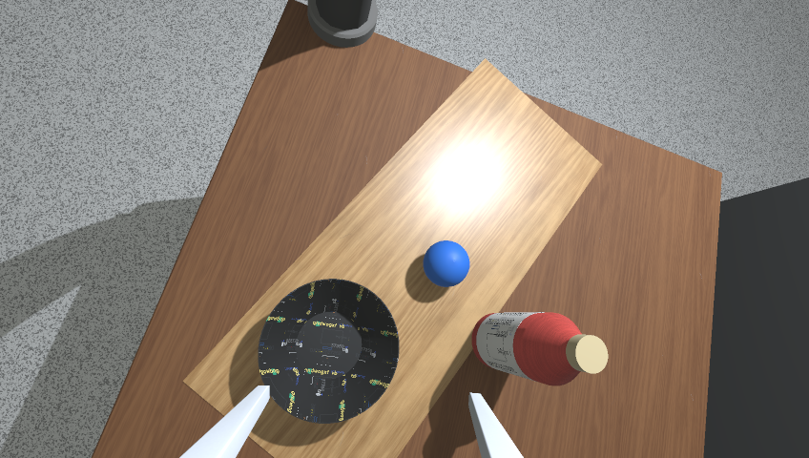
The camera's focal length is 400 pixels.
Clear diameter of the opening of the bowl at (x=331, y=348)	137 millimetres
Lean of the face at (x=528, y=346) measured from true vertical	30°
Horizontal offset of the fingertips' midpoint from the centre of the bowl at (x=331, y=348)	5 millimetres
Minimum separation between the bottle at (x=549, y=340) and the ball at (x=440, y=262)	55 millimetres
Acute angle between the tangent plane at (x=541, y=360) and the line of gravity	30°
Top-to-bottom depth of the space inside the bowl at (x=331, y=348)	46 millimetres
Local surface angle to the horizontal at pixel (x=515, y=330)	90°
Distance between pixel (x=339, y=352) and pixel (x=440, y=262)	150 millimetres
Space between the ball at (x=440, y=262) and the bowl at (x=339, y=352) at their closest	65 millimetres
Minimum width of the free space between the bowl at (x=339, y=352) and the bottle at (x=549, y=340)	100 millimetres
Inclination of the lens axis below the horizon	73°
